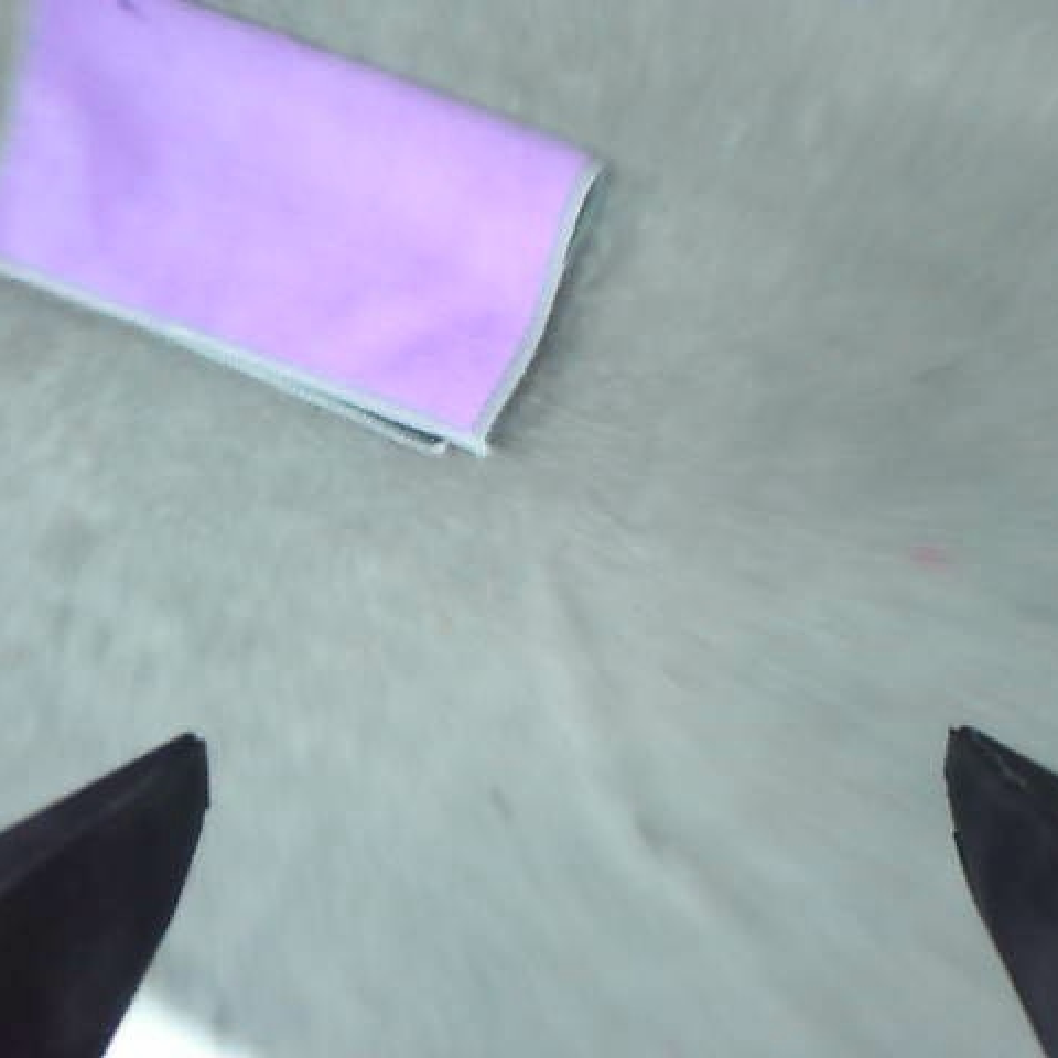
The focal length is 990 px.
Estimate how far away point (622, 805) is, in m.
0.337
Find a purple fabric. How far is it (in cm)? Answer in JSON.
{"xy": [236, 186], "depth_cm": 37.0}
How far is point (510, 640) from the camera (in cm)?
34.8
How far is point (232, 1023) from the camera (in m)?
0.341
